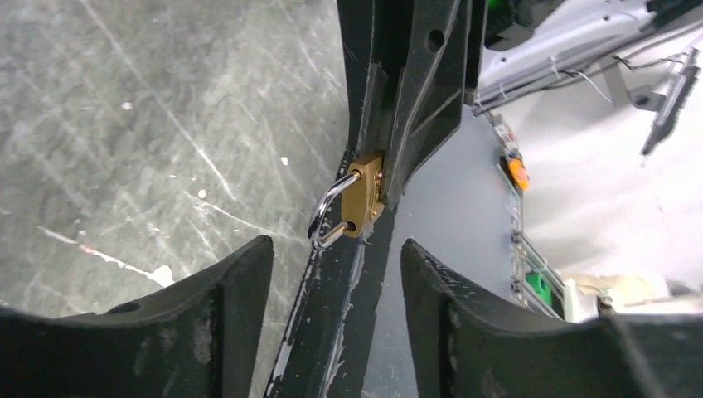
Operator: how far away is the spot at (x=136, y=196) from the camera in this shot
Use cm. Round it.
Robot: 29
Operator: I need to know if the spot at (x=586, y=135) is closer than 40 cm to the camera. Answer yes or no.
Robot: No.
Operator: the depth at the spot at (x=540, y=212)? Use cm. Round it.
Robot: 151
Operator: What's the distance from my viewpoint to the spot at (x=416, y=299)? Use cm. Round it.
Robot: 11
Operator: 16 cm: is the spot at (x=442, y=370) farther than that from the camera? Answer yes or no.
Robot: No.
